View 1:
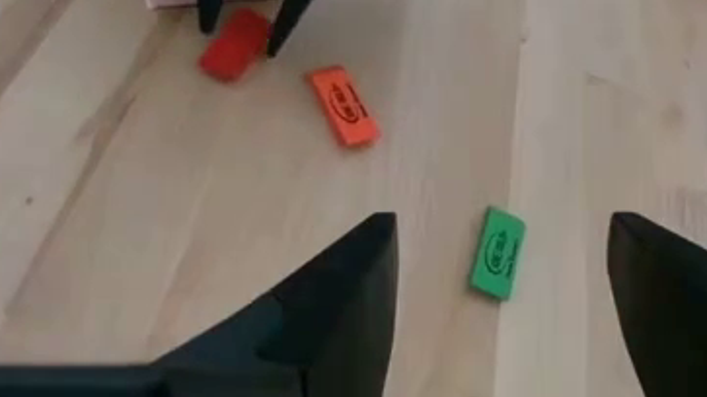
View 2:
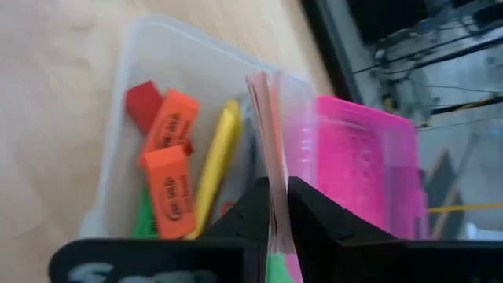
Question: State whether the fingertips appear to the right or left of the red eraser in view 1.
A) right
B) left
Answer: A)

